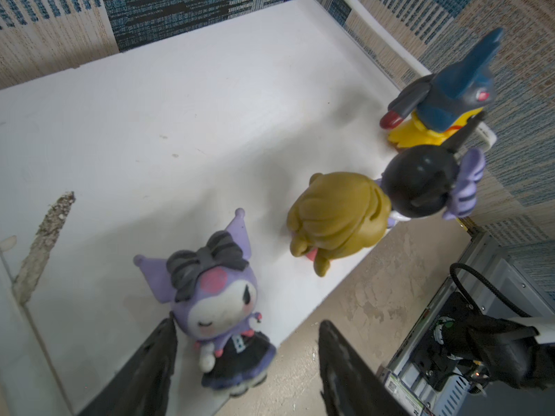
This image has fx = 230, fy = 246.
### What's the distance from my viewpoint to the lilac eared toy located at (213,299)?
I'd say 7.8cm.

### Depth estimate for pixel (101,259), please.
Looks like 10.5cm.

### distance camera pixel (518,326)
About 43.6cm from the camera.

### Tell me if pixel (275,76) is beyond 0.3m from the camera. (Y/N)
N

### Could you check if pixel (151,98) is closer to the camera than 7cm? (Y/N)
N

